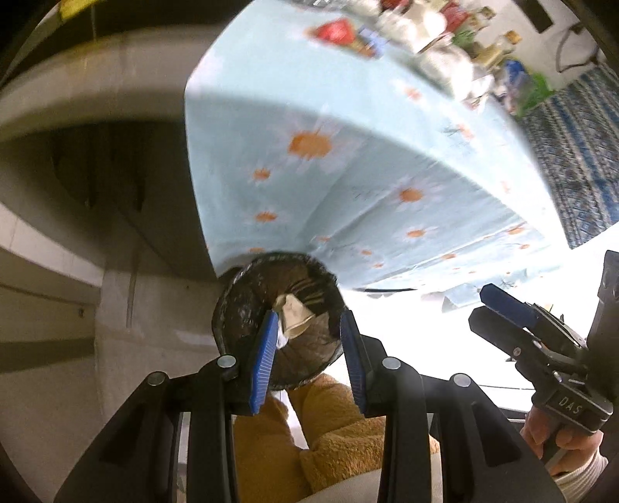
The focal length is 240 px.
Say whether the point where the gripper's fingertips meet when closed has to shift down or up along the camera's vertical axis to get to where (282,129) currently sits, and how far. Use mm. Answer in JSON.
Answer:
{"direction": "up", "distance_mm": 112}

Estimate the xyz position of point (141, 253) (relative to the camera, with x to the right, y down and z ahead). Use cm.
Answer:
(-66.9, -2.1, 77.6)

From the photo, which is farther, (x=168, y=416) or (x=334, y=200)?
(x=334, y=200)

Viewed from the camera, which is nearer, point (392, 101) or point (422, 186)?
point (392, 101)

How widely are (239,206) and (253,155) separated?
84 millimetres

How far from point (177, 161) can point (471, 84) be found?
362 millimetres

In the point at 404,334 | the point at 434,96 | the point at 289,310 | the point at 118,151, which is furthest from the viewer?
the point at 404,334

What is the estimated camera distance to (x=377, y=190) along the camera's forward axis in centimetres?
19.4

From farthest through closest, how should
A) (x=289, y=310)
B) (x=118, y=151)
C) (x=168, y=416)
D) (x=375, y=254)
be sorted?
1. (x=289, y=310)
2. (x=375, y=254)
3. (x=118, y=151)
4. (x=168, y=416)

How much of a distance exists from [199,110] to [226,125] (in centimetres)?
2.0

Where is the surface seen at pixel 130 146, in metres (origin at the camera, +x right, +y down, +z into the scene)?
(-0.142, -0.089, 0.133)

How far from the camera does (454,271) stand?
455 millimetres

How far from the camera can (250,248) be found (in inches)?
14.99

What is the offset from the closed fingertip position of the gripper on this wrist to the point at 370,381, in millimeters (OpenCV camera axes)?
(20, 6, -60)

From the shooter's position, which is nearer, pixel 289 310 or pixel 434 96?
pixel 434 96

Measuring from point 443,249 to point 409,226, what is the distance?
11.1 centimetres

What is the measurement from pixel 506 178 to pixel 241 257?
43.3cm

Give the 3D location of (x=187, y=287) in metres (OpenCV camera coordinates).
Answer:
(-0.469, 0.109, 0.824)

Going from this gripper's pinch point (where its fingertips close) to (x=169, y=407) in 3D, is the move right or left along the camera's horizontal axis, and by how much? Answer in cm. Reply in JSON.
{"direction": "left", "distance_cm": 4.5}

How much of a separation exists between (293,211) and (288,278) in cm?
26.9

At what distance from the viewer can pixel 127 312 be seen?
2.317ft

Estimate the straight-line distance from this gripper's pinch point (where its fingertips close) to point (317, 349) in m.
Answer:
0.362

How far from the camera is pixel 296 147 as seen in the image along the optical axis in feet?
0.476

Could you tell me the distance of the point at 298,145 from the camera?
14.3 cm

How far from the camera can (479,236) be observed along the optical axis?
0.271m

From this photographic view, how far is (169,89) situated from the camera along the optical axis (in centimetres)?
8.8

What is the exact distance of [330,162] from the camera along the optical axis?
16.1 cm
